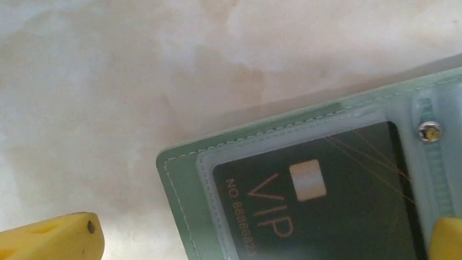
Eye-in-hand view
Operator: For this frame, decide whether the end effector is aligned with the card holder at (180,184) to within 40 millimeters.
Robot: yep
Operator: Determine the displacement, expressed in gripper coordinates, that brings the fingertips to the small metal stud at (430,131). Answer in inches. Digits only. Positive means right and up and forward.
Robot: 2, 1, 1
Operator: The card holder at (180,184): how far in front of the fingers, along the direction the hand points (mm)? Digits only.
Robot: 12
